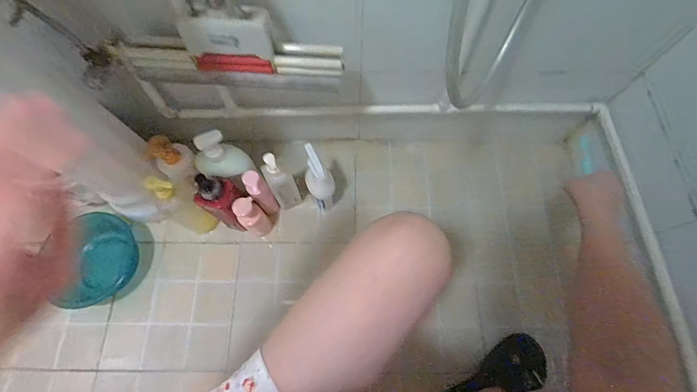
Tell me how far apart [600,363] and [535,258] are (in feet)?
0.803

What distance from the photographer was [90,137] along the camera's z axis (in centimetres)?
67.0

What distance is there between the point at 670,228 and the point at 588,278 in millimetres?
194

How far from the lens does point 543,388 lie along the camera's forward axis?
0.739 metres

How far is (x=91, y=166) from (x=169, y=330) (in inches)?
16.10

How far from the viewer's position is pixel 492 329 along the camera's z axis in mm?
814

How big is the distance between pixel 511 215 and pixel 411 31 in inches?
21.99

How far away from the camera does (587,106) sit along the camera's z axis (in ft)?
2.656

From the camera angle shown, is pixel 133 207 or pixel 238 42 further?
pixel 133 207

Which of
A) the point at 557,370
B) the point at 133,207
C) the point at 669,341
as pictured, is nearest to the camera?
the point at 669,341

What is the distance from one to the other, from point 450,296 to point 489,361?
16.2cm

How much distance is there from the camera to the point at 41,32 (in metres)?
0.531

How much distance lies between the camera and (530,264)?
33.40 inches

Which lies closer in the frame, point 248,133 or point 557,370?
point 557,370

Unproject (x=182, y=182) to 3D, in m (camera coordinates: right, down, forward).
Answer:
(-0.381, -0.032, 0.784)

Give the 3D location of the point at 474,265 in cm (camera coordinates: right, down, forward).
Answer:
(31.8, 17.5, 86.6)

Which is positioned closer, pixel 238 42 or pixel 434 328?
pixel 238 42

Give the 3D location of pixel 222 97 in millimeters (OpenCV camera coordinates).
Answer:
(-286, -224, 779)

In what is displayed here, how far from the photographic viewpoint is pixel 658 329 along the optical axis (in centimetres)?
64.7

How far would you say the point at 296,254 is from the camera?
86.2 centimetres

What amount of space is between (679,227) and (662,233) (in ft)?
0.162

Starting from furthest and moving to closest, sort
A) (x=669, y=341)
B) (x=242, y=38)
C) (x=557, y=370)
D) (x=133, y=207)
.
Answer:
(x=133, y=207), (x=557, y=370), (x=669, y=341), (x=242, y=38)

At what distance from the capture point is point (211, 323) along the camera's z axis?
81.7 centimetres
